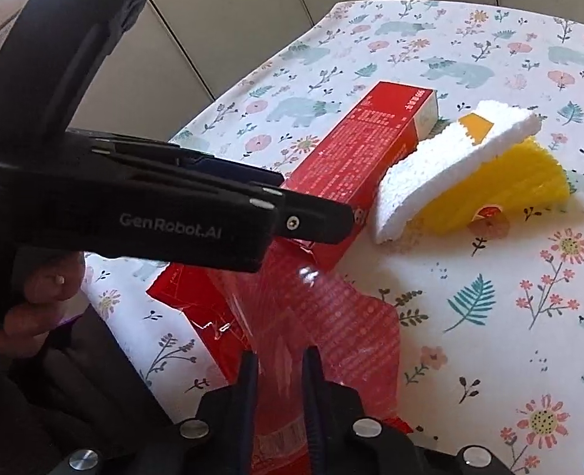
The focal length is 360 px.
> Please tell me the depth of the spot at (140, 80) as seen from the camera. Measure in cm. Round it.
59cm
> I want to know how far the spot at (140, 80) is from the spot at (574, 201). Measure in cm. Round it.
68cm
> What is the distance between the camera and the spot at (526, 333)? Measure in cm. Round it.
12cm
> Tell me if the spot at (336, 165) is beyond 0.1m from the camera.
yes
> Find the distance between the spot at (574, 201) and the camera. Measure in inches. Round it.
6in
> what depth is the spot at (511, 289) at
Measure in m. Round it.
0.13m
